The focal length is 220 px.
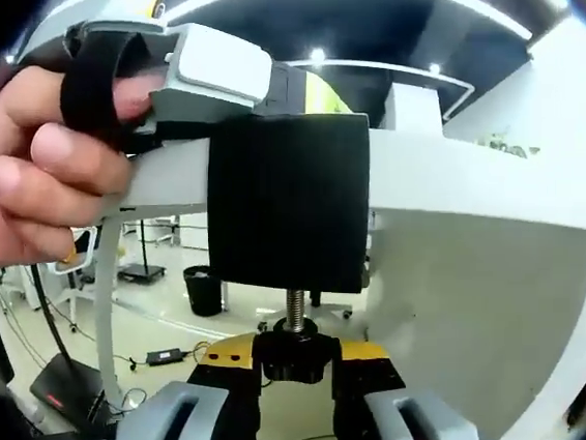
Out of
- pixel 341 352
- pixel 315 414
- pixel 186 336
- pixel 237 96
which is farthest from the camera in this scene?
pixel 186 336

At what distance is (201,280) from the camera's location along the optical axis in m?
1.253

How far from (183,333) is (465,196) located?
1351 mm

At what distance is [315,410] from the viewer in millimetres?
569

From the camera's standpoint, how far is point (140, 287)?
1.536 meters

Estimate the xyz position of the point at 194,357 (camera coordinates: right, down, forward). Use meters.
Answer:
(-0.480, 0.648, 0.815)

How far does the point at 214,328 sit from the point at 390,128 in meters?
3.331

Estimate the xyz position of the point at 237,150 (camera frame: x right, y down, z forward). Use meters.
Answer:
(-0.017, -0.022, 0.064)

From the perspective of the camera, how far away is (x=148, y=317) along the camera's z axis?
1.116 metres

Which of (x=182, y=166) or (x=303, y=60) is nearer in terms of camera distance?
(x=182, y=166)

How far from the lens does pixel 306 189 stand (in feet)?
0.200

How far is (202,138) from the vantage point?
7.1cm

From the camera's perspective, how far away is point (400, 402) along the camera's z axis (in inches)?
1.73

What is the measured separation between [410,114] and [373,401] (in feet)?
11.070

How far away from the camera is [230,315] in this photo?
1.298 meters

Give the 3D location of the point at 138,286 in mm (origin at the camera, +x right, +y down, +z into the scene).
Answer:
(-1405, 574, 1547)

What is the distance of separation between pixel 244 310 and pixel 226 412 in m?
1.481

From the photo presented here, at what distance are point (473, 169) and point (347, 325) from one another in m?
1.301

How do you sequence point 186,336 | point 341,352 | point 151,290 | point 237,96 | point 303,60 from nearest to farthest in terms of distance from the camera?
point 237,96 < point 341,352 < point 186,336 < point 151,290 < point 303,60

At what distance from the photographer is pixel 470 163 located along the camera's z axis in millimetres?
52

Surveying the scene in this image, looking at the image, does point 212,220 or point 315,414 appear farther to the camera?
point 315,414

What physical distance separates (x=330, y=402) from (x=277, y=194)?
89.8 cm

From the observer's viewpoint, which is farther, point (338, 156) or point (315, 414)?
point (315, 414)
